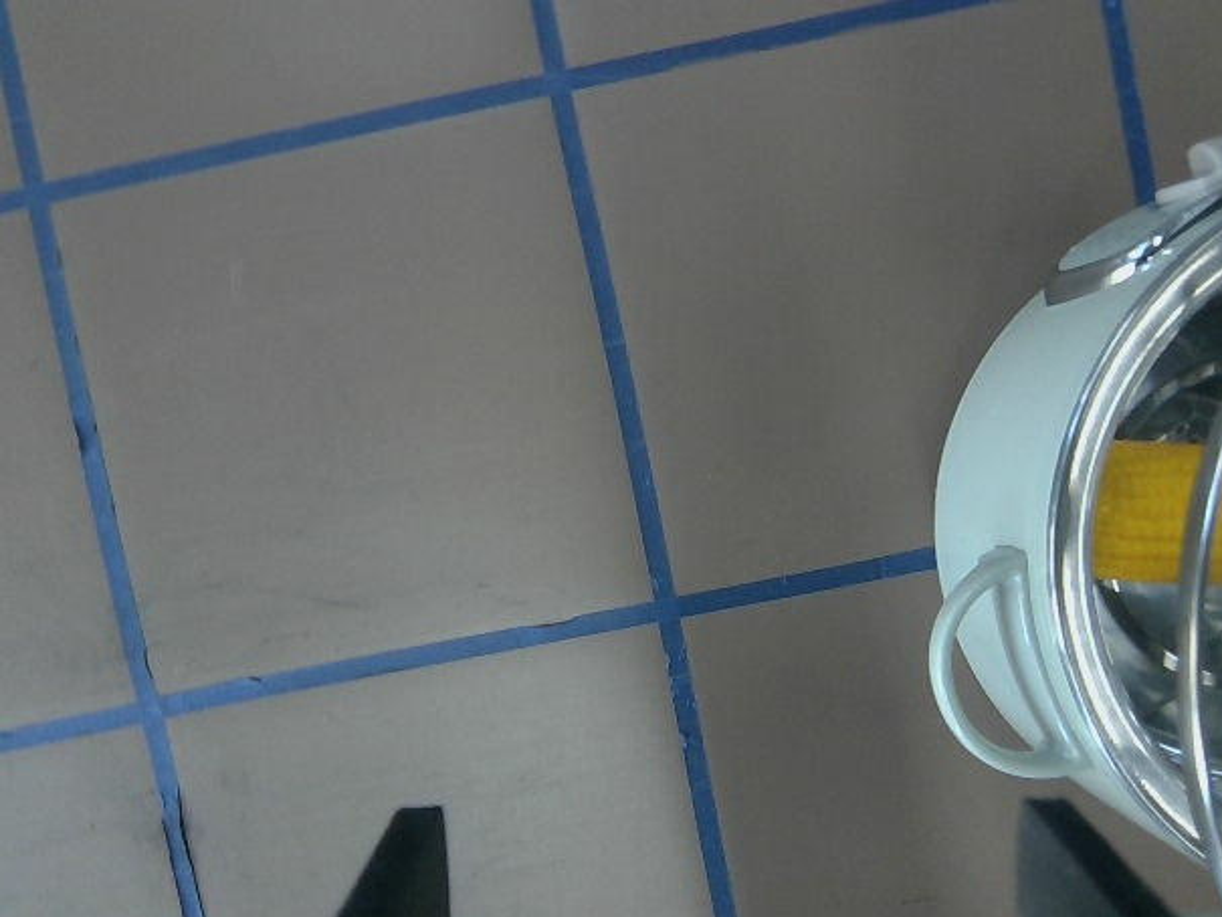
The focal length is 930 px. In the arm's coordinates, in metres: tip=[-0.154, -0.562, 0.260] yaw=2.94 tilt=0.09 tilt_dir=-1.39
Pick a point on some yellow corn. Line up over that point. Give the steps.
Yellow corn: pixel (1146, 485)
Spot straight below the gripper: (699, 602)
Gap right in the image ~ 0.152 m
Gap up in the image ~ 0.054 m
Image right, in the arm's axes = (cos(yaw), sin(yaw)) = (cos(2.94), sin(2.94)) = (-0.980, 0.200)
Image up, in the arm's axes = (-sin(yaw), cos(yaw)) = (-0.200, -0.980)
Move = gap right * image right + gap up * image up = 0.152 * (-0.980, 0.200) + 0.054 * (-0.200, -0.980) = (-0.160, -0.023) m
Target = tip + move = (-0.154, -0.562) + (-0.160, -0.023) = (-0.314, -0.585) m
Length of the move = sqrt((-0.160)**2 + (-0.023)**2) = 0.162 m
Lined up to begin with (within 0.02 m)? 0.162 >= 0.02, so no
